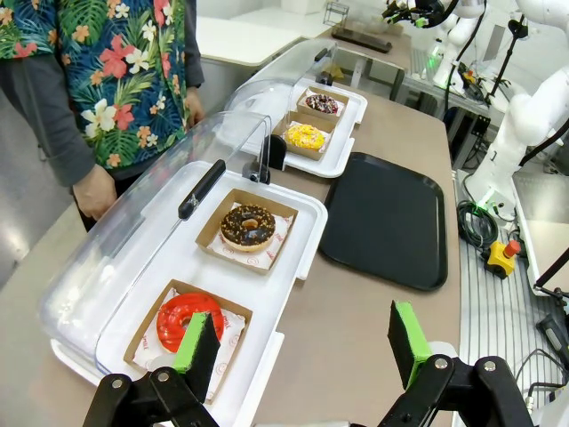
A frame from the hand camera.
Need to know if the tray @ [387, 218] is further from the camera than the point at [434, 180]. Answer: no
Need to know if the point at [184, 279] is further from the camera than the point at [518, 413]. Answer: yes
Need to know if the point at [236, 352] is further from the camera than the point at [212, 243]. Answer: no
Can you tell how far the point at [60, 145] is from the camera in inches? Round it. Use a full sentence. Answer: The range from the camera to the point at [60, 145] is 17 in.
